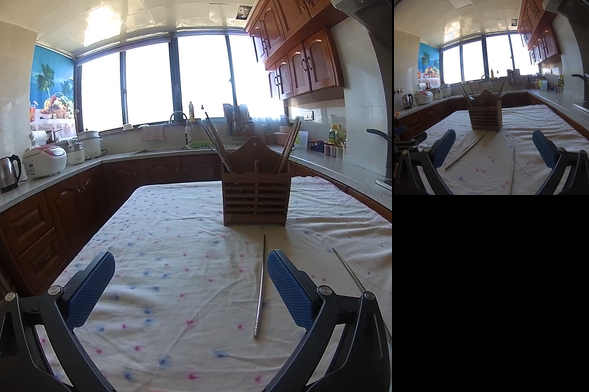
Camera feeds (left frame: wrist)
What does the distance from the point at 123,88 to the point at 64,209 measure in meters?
1.688

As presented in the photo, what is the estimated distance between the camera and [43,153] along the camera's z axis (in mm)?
876

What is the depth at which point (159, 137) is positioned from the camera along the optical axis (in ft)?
6.216

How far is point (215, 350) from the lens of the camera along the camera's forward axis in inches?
5.54

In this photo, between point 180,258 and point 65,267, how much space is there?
1064mm

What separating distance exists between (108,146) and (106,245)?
1.959 metres

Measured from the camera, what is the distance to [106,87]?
1875 millimetres

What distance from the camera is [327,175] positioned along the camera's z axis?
2.198ft

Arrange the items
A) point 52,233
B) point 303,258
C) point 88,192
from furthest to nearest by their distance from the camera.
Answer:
point 88,192 → point 52,233 → point 303,258

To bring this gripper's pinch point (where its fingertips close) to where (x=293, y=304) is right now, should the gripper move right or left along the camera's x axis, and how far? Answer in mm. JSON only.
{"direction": "right", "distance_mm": 53}

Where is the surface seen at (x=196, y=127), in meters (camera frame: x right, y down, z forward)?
(0.014, -0.718, 1.863)

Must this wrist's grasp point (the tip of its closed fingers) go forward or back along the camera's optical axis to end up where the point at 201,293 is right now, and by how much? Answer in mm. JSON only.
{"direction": "forward", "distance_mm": 92}

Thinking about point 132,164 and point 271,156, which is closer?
point 271,156

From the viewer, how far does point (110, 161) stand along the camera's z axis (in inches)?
57.17

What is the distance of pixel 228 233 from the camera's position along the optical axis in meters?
0.364

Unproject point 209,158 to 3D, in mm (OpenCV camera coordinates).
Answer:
(103, -296, 1438)

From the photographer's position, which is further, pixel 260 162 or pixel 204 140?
pixel 204 140

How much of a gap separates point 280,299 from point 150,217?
35.0 cm

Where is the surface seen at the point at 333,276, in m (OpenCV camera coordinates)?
(0.212, 0.122, 0.209)

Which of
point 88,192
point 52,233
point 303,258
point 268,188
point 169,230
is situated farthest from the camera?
point 88,192

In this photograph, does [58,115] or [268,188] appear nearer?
[268,188]

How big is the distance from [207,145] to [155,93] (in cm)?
102.1

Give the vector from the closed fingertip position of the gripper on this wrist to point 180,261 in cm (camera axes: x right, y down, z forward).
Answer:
(-2.0, 7.0, 16.1)

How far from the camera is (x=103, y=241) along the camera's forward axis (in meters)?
0.352

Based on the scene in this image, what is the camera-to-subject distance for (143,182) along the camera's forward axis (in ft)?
4.961

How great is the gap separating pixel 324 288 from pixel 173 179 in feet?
4.819

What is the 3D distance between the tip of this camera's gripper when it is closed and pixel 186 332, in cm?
12.0
